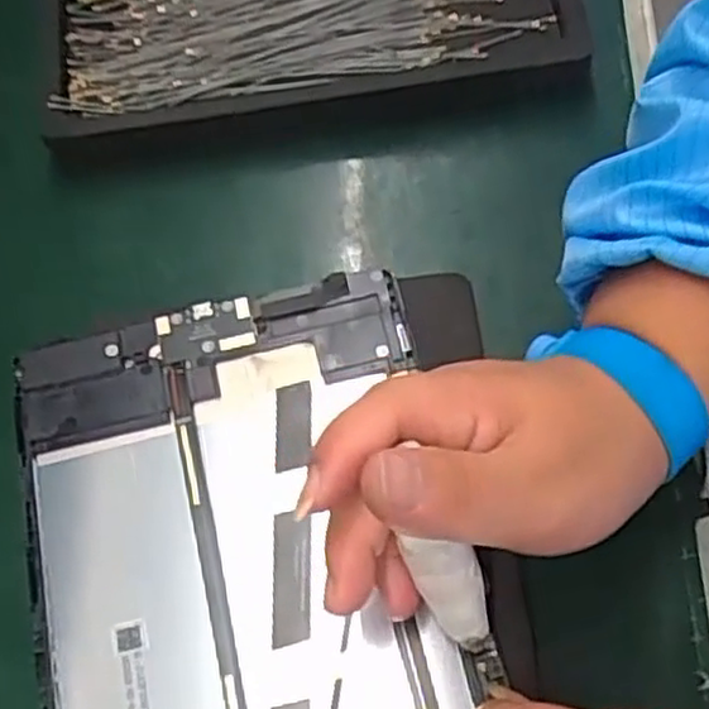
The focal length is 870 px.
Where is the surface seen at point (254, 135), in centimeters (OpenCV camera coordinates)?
(-4.4, -9.9, 41.3)

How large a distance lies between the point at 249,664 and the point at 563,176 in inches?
9.80

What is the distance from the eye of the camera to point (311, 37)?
425 mm

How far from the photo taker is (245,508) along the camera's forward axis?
1.029ft

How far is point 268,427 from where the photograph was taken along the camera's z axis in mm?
328

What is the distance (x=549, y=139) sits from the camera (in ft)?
1.33

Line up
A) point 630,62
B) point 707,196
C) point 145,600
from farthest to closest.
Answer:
point 630,62 → point 145,600 → point 707,196

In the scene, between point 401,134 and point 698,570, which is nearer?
point 698,570

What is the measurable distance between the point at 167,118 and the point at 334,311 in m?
0.13

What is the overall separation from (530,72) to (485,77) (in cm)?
2.0

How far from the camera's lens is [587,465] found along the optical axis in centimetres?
23.6

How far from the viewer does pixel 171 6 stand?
0.45 meters

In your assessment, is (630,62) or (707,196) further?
(630,62)

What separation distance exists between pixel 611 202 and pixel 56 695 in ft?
0.81

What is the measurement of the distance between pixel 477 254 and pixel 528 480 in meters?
0.18

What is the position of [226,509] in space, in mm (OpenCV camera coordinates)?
(-45, 56, 315)

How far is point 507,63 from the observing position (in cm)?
39.6

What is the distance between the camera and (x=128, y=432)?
33.0 centimetres

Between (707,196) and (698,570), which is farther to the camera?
(698,570)

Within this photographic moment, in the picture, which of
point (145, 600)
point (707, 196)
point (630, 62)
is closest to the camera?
point (707, 196)

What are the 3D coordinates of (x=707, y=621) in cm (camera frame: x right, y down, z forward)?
(12.8, 9.7, 30.2)

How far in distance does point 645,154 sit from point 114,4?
0.29m

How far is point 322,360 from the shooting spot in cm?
33.3
